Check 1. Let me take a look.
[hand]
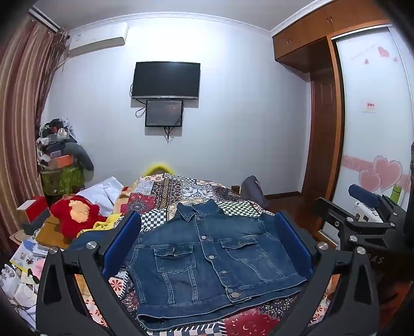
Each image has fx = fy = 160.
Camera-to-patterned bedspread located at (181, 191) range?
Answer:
0.96 m.
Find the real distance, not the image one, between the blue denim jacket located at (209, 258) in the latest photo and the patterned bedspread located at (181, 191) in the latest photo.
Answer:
0.57 m.
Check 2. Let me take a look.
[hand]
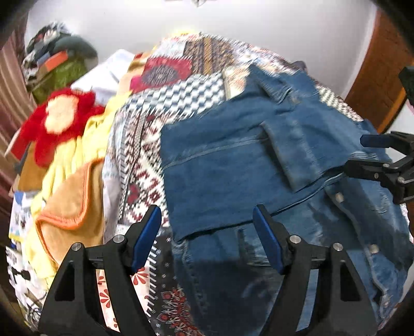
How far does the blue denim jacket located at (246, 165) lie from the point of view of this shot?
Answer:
0.21 m.
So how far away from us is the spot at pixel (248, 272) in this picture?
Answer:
0.14 m.
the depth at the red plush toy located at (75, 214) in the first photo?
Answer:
0.54 m.
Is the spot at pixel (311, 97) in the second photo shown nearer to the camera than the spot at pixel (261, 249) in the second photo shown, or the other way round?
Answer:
The spot at pixel (261, 249) in the second photo shown.
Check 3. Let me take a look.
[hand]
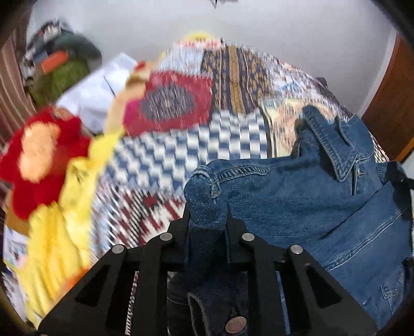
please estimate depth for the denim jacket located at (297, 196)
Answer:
0.14 m.
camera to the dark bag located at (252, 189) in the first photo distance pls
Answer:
1.89 m.
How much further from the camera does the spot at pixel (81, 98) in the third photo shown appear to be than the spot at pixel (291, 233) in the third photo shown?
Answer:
0.26 m.
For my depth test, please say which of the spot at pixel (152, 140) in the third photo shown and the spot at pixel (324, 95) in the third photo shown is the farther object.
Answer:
The spot at pixel (324, 95) in the third photo shown.
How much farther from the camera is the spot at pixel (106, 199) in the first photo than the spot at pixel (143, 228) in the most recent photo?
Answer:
0.75 m.
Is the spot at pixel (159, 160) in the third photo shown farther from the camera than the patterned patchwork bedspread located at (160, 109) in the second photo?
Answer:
Nope.
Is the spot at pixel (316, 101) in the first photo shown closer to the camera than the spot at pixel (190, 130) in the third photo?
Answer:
Nope.
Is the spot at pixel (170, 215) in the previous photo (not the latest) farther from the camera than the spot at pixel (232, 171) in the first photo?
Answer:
Nope.
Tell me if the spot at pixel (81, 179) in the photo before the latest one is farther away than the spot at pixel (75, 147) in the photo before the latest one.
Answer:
Nope.
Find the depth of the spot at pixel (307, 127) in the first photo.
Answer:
2.10 m.
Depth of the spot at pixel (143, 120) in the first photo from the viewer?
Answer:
1.64 m.
